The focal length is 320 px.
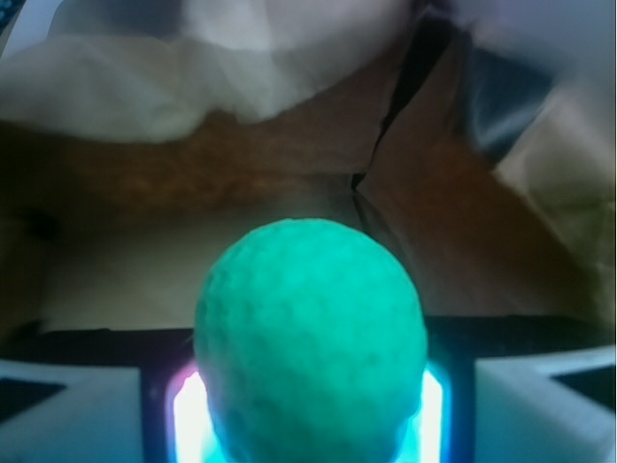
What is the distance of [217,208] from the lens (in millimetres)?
166

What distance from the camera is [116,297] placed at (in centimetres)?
14.3

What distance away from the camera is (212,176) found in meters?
0.17

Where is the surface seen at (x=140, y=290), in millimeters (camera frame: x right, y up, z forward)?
(-71, -25, 145)

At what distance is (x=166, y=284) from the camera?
0.15 meters

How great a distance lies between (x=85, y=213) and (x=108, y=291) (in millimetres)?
43

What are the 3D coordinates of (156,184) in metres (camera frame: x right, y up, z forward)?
(-0.072, 0.027, 0.166)

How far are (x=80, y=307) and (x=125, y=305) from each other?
0.068 feet

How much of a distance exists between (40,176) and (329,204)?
0.510 feet

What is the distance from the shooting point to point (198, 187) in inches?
6.64

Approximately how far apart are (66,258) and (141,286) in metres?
0.04

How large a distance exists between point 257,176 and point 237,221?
0.03 m

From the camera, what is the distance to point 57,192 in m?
0.16

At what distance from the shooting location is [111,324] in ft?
0.46

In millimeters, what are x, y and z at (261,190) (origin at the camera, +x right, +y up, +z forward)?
(-17, 25, 174)

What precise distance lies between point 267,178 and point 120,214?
7.8cm

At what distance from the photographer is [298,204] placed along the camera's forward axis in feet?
0.57

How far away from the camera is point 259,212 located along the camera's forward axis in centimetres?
16.8
